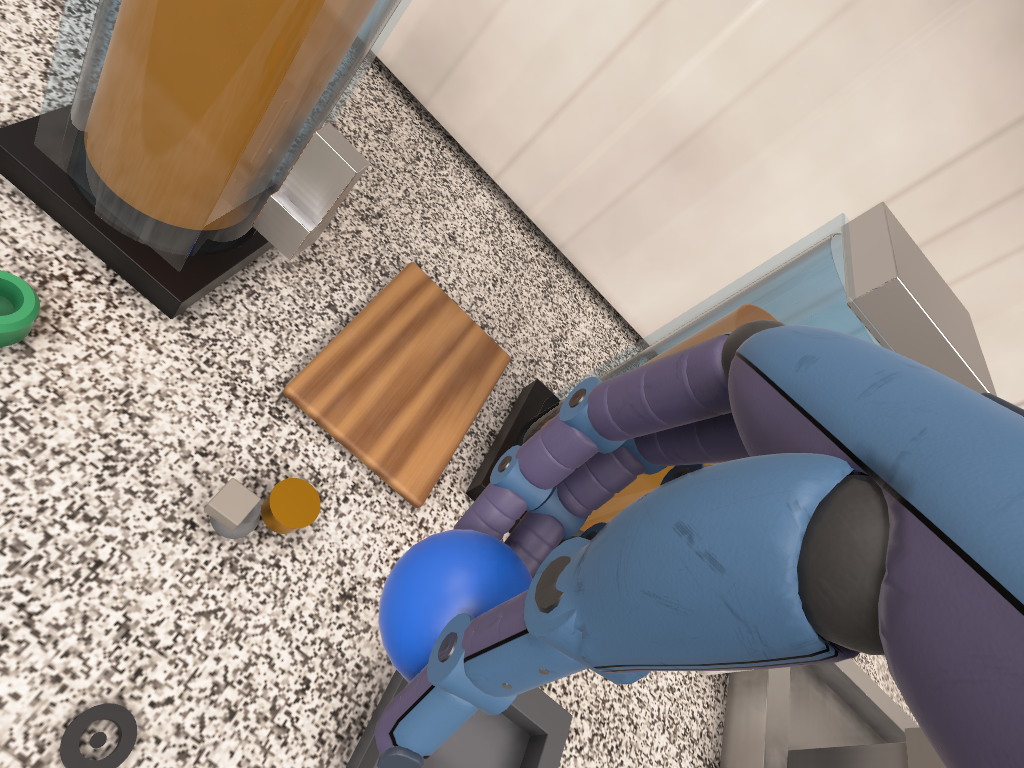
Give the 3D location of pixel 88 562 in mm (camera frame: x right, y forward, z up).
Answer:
(-406, 617, -171)

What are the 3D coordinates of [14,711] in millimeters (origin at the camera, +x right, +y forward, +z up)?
(-416, 539, -274)

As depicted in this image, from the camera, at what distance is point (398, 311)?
39.39 inches

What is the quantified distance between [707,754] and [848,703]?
505 millimetres

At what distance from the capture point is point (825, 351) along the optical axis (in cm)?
10.5

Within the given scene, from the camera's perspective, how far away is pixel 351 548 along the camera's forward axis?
796 mm

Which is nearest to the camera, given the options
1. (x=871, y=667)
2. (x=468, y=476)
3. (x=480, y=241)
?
(x=468, y=476)

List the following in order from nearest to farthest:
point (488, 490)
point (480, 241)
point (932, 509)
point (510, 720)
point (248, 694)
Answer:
point (932, 509) < point (488, 490) < point (248, 694) < point (510, 720) < point (480, 241)

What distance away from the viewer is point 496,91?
1.224 m

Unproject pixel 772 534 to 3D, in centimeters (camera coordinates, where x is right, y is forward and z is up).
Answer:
(3.3, 8.2, -1.9)

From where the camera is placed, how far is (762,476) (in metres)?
0.087

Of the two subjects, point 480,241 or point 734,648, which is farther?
point 480,241

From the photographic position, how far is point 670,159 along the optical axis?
1.188 m

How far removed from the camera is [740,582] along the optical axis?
0.276 ft

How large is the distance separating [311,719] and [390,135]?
982 mm

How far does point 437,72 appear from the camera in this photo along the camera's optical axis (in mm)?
1241

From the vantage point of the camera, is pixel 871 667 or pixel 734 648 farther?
pixel 871 667

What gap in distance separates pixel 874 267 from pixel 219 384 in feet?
2.413

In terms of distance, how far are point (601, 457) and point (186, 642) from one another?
61.4 cm

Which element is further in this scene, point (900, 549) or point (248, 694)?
point (248, 694)

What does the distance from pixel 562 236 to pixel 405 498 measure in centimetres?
72.2

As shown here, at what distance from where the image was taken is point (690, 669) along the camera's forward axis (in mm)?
101

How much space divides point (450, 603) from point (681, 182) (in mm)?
1182
